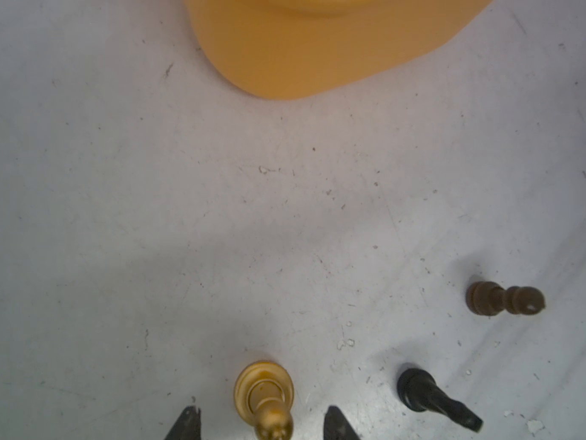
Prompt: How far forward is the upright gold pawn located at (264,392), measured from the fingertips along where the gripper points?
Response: 1.3cm in the pointing direction.

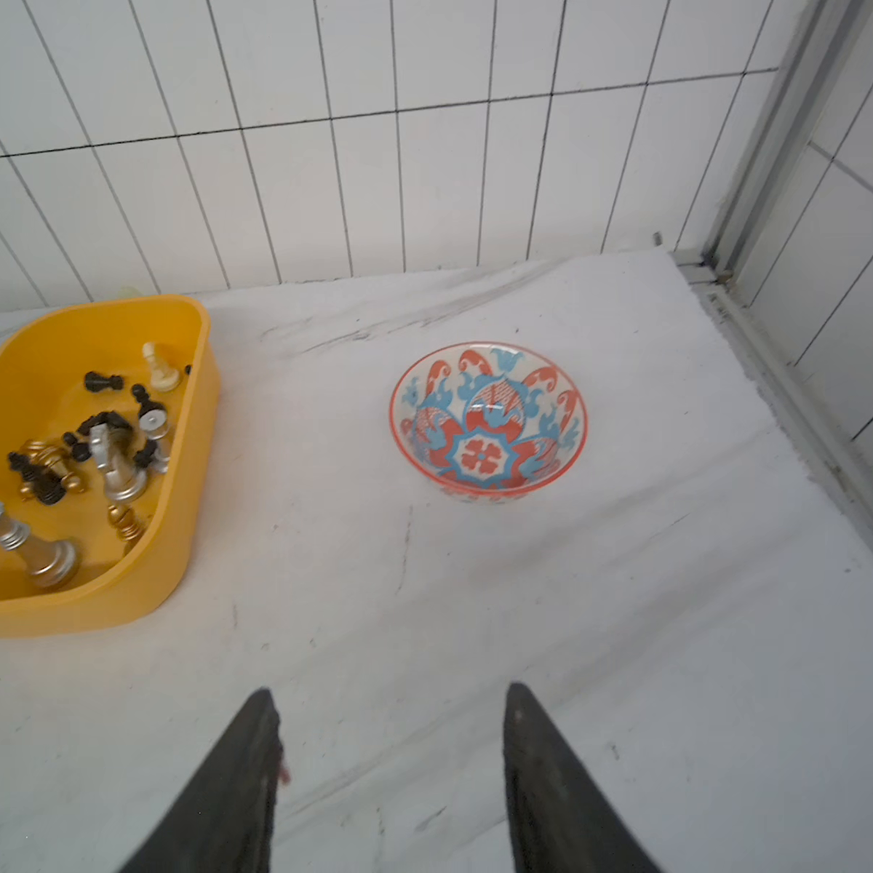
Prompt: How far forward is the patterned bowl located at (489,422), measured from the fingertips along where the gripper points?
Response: 26.2cm in the pointing direction.

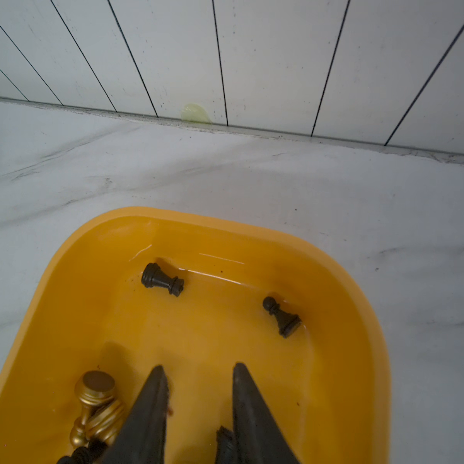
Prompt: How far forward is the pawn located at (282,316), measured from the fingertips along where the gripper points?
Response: 6.2cm in the pointing direction.

